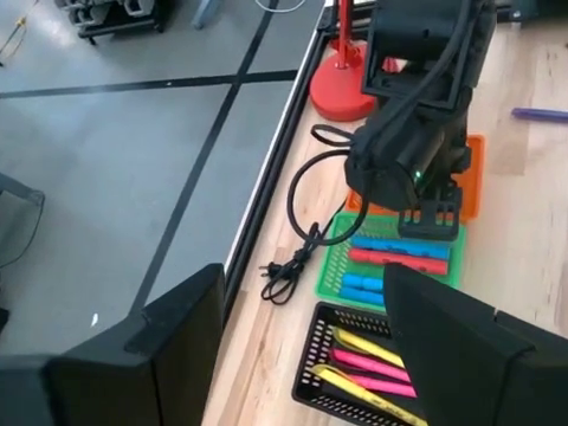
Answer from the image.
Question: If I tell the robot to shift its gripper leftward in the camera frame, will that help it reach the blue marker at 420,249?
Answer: no

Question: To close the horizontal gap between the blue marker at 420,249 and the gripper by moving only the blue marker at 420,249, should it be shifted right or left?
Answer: left

